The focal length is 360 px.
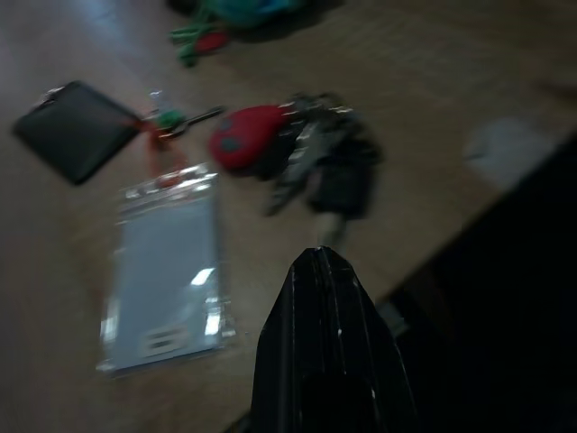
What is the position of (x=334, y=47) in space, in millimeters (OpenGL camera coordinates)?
(30, 115, -242)

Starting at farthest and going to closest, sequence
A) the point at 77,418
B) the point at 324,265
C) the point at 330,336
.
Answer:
the point at 77,418 > the point at 324,265 > the point at 330,336

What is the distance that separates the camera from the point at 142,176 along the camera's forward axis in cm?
21.7

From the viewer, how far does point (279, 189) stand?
0.189 metres

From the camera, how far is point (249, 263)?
0.174 meters

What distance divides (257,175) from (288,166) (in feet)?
0.066

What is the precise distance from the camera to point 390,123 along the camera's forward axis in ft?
0.658

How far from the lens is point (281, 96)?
9.00 inches

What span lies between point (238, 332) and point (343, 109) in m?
0.135

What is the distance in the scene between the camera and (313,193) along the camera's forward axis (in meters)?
0.180

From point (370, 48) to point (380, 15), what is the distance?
3.5 cm

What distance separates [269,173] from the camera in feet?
0.653

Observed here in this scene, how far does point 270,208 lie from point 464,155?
10.0 centimetres

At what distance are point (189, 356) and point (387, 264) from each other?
9.4 centimetres

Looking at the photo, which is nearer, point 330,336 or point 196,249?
point 330,336

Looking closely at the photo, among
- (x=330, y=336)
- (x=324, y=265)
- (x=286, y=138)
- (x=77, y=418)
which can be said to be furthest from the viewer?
(x=286, y=138)

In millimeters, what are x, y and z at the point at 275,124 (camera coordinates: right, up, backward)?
(-8, 53, -205)

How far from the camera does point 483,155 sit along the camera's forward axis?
177mm

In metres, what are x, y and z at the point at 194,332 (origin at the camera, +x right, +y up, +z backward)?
(-0.042, -0.050, -0.160)

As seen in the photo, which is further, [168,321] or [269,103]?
[269,103]

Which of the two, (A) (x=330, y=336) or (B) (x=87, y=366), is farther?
(B) (x=87, y=366)

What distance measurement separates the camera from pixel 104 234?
20.1 centimetres

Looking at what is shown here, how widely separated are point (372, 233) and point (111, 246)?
13.8 cm
